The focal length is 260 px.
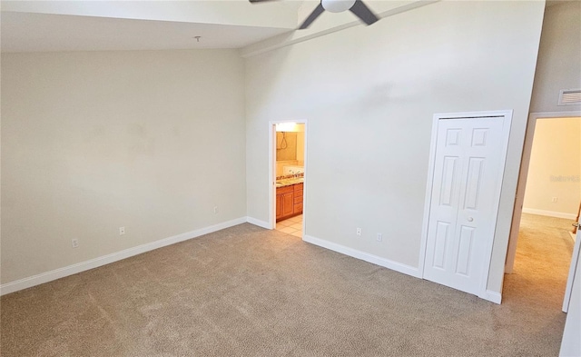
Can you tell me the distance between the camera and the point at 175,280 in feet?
10.9

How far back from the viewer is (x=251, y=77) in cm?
501

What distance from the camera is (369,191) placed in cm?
370

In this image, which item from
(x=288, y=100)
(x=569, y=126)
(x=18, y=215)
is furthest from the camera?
(x=569, y=126)

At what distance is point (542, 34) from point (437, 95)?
1360 millimetres

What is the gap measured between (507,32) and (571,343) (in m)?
2.71

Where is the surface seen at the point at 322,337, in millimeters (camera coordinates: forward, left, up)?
(2369, -292, -1441)

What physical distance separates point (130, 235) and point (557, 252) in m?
6.72

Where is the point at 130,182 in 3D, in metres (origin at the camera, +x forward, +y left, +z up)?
(3.85, 2.36, -0.05)

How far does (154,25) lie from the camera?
277 centimetres

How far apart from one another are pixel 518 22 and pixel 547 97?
1058 mm

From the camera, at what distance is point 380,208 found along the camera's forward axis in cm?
362

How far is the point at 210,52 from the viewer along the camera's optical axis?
4527 mm

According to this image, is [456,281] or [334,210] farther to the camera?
[334,210]

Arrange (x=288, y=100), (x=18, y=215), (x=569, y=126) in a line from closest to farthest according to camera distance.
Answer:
(x=18, y=215), (x=288, y=100), (x=569, y=126)

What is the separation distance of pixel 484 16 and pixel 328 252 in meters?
3.48

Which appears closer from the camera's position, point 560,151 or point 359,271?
point 359,271

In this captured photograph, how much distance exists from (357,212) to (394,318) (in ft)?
5.06

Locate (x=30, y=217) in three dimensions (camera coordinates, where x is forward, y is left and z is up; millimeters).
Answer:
(3078, 3066, -460)

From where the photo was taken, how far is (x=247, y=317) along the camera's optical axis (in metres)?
2.63

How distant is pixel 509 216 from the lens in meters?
2.75

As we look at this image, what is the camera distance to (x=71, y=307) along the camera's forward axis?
2.77 metres
